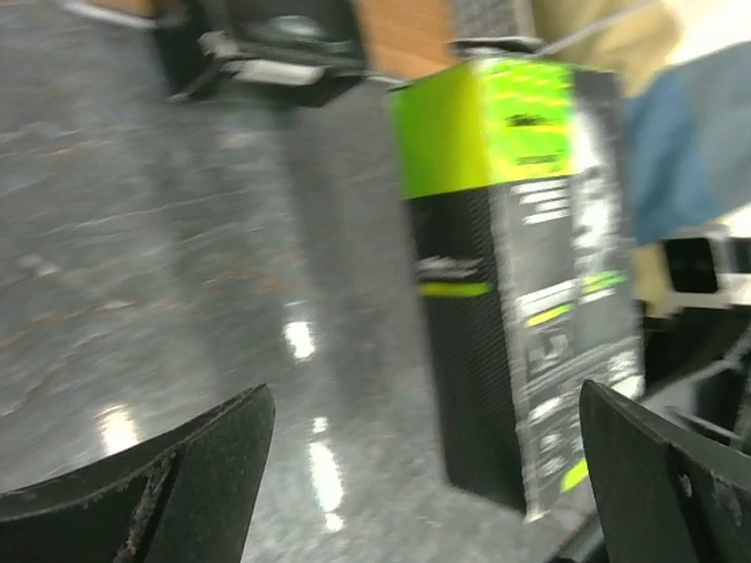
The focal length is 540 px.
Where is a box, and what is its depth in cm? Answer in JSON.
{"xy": [509, 142], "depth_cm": 19.5}
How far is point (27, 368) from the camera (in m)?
0.224
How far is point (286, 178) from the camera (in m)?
0.330
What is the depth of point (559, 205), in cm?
21.7
